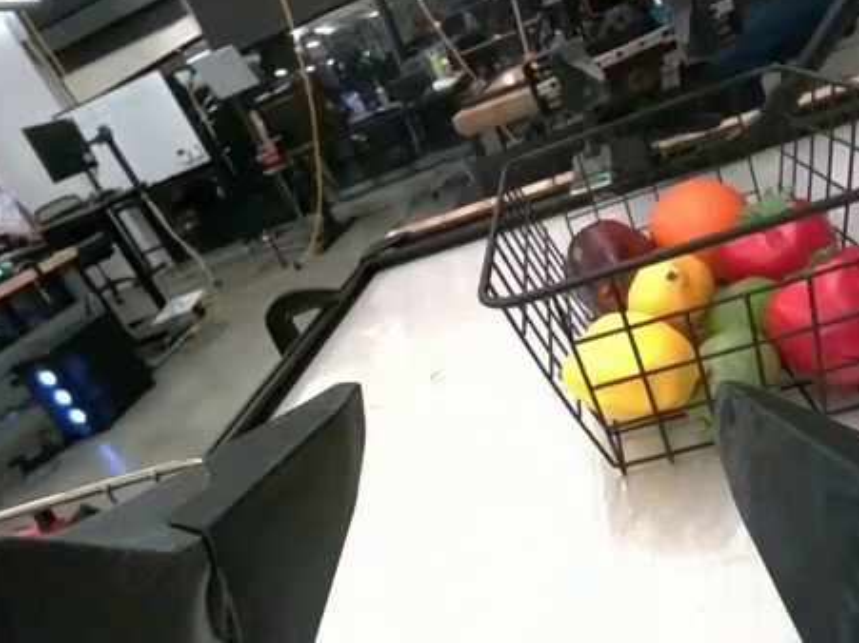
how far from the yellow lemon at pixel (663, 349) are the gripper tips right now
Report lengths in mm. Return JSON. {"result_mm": 199}
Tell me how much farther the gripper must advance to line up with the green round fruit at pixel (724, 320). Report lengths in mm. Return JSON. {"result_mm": 208}
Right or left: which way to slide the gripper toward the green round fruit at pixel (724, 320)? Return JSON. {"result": "right"}
